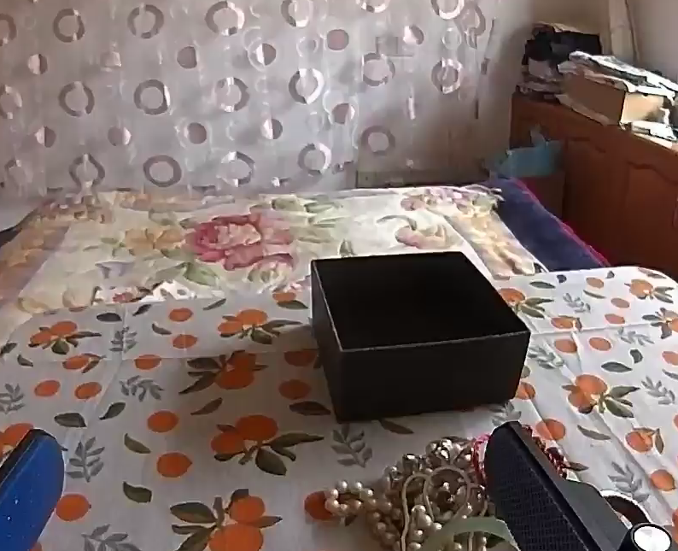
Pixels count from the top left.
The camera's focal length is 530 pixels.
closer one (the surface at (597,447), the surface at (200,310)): surface at (597,447)
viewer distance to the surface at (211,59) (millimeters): 1961
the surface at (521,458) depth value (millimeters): 95
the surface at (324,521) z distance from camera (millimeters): 258
